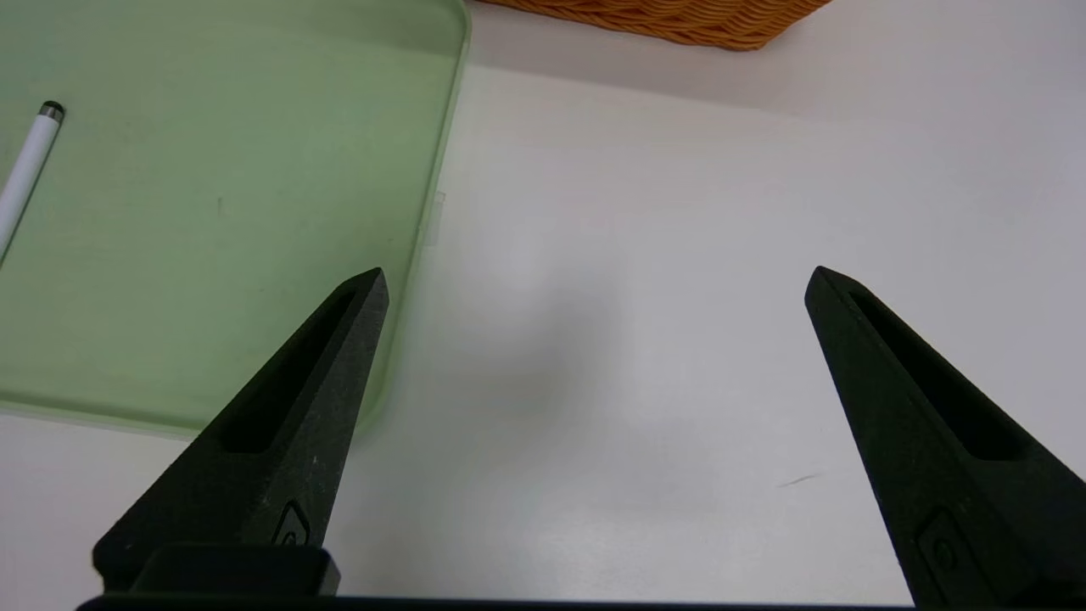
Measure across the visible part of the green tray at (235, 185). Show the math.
Physical size ≈ 19.9 cm
Opposite edges: (24, 214), (427, 214)
Size in pixels = 427 - 24 = 403 px
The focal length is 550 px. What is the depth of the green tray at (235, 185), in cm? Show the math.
Distance = focal length · physical size / size in pixels = 550 · 19.9 / 403 = 27.2 cm
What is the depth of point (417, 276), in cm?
27.8
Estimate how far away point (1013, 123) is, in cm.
33.6
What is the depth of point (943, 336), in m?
0.289
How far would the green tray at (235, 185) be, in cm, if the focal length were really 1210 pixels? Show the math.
Distance = focal length · physical size / size in pixels = 1210 · 19.9 / 403 = 59.7 cm
